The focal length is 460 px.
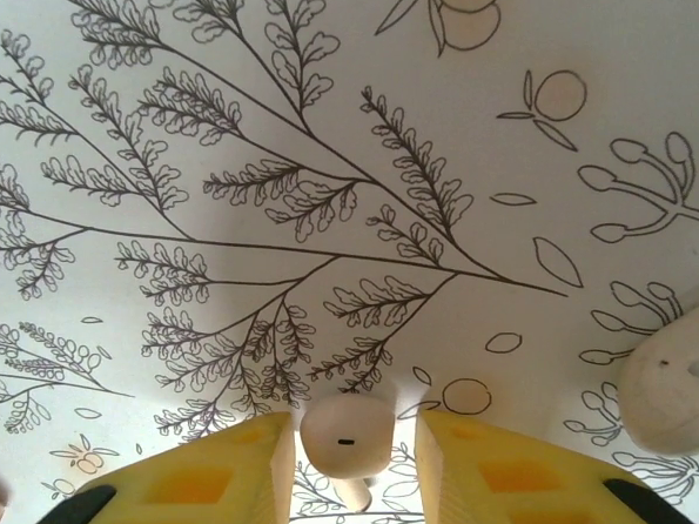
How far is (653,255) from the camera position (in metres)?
0.07

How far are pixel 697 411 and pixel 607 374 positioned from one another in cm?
1.4

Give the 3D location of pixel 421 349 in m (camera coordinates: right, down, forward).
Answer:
(0.013, 0.016, 0.085)

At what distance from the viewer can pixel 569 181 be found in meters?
0.07

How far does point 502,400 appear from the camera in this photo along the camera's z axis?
86 millimetres

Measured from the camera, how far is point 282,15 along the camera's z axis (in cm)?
6.6

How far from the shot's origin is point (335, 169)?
0.242 ft

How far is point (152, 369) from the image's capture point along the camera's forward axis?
0.322 feet

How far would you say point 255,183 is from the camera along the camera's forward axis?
3.03 inches

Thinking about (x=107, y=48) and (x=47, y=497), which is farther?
(x=47, y=497)

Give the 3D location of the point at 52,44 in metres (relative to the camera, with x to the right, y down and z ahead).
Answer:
(-0.048, -0.035, 0.073)

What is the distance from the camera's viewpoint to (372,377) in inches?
3.52

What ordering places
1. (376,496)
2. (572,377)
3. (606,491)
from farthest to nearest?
(376,496), (572,377), (606,491)

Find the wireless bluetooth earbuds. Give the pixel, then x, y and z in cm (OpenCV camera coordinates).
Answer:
(347, 439), at (0.0, 3.4, 8.7)

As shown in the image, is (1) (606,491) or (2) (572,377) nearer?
(1) (606,491)

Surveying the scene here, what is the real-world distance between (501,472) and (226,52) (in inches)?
3.06

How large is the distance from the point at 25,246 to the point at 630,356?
114 mm

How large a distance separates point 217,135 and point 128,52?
0.061 feet
